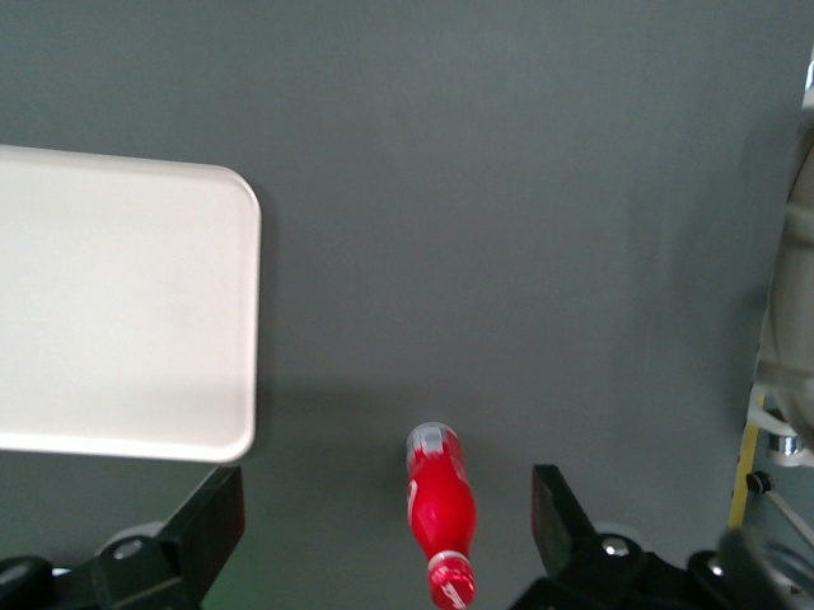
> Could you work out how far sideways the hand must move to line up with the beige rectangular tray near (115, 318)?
25.5 centimeters to the left
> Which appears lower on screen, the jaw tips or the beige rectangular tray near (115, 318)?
the jaw tips
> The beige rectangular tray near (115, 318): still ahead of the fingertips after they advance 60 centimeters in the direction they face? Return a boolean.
false
